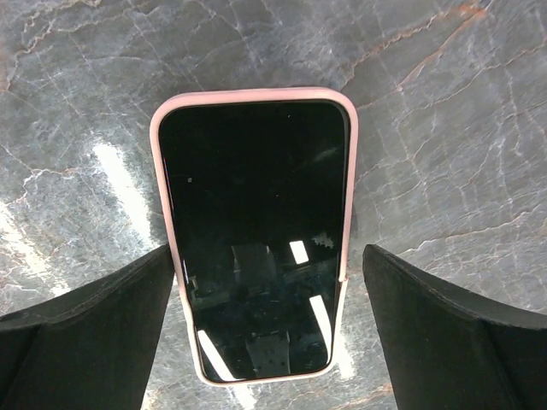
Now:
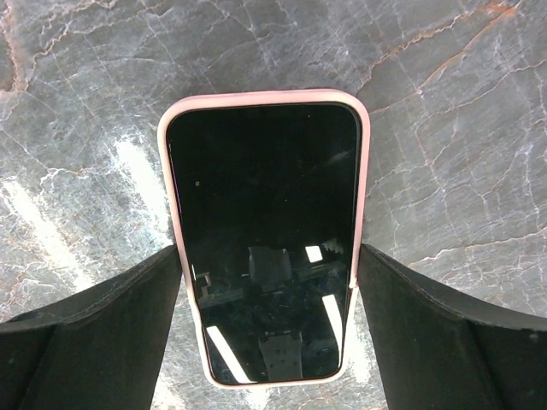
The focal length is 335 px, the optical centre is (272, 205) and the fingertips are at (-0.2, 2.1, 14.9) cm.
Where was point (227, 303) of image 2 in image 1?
[215, 306]
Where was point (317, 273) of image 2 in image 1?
[304, 274]
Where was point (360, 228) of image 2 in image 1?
[349, 223]
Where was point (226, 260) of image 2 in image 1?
[217, 258]
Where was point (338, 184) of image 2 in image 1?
[327, 179]
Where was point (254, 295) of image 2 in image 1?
[241, 297]
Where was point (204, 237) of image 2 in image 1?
[195, 236]
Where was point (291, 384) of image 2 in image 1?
[282, 380]
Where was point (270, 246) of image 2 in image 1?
[261, 242]
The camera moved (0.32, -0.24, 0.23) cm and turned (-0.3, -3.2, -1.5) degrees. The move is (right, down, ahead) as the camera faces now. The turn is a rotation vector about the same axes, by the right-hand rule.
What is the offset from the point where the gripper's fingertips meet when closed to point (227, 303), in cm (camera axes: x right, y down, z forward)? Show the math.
In image 1: (215, 306)
Lens distortion: small
Corrected for the turn = (215, 306) rotated by (0.3, 3.2, 1.5) degrees = (232, 302)
Shift in x = 232 - 227 = 5 px, too small to triangulate
Depth by eye ~ 15.2 cm
Right of the camera = (x - centre x) * depth / focal length = (227 - 272) * 15.2 / 335 = -2.0 cm
Down from the camera = (y - centre y) * depth / focal length = (303 - 205) * 15.2 / 335 = 4.4 cm
Offset = (right, down, depth) - fingertips = (-2.0, 4.4, 15.2) - (-0.2, 2.1, 14.9) = (-1.8, 2.3, 0.3) cm
Between the fingers? maybe
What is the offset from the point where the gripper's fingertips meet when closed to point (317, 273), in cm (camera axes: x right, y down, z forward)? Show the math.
In image 1: (304, 274)
Lens distortion: small
Corrected for the turn = (304, 274) rotated by (0.3, 3.2, 1.5) degrees = (321, 274)
Shift in x = 321 - 317 = 4 px, too small to triangulate
Depth by eye ~ 14.7 cm
Right of the camera = (x - centre x) * depth / focal length = (317 - 272) * 14.7 / 335 = 2.0 cm
Down from the camera = (y - centre y) * depth / focal length = (273 - 205) * 14.7 / 335 = 3.0 cm
Offset = (right, down, depth) - fingertips = (2.0, 3.0, 14.7) - (-0.2, 2.1, 14.9) = (2.2, 0.9, -0.2) cm
Between the fingers? maybe
